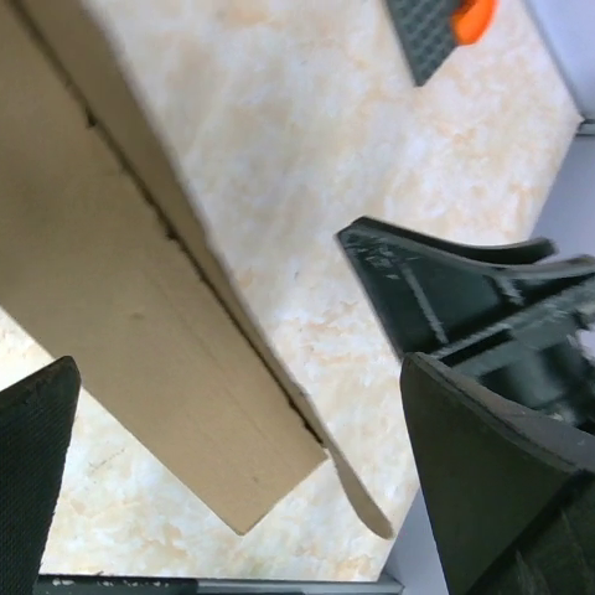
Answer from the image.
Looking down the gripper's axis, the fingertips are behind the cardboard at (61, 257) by 4.0 centimetres.
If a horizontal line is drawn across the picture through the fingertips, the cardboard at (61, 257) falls above it.
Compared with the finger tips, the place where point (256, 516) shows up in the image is lower.
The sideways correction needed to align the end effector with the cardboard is 5.9 centimetres left.
